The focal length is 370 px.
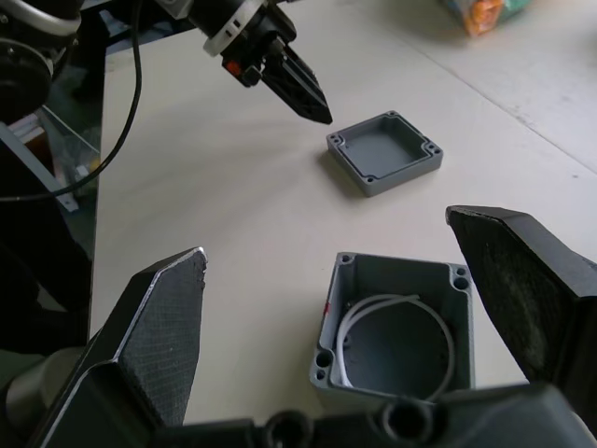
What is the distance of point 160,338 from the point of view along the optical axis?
0.073 metres

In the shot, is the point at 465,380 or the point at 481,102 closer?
the point at 465,380

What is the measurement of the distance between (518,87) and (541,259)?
1.321 feet

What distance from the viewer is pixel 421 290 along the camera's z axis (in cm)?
21.9

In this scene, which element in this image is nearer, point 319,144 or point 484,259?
point 484,259

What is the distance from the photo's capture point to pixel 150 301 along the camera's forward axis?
0.235 ft

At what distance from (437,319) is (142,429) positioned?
0.189 meters

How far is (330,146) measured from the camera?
0.347 metres

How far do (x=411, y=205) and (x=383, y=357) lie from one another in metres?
0.130

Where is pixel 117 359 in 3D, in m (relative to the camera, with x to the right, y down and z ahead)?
(-0.030, 0.023, 0.060)

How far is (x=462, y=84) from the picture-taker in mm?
403

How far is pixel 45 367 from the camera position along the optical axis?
0.979ft

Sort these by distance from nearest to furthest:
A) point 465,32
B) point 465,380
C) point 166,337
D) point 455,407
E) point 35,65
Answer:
1. point 455,407
2. point 166,337
3. point 465,380
4. point 35,65
5. point 465,32

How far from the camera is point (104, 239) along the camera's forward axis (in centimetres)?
33.1

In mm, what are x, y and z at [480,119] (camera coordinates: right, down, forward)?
(180, -101, 359)

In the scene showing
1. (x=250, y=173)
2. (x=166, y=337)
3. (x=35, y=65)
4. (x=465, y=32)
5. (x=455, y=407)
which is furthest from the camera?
(x=465, y=32)

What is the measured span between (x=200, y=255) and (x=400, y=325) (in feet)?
0.512

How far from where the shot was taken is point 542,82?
38.7 cm

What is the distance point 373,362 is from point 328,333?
3.9cm

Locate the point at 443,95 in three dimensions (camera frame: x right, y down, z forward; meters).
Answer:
(0.157, -0.136, 0.393)

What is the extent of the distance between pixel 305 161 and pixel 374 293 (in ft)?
0.538

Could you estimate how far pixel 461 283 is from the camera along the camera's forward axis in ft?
0.621
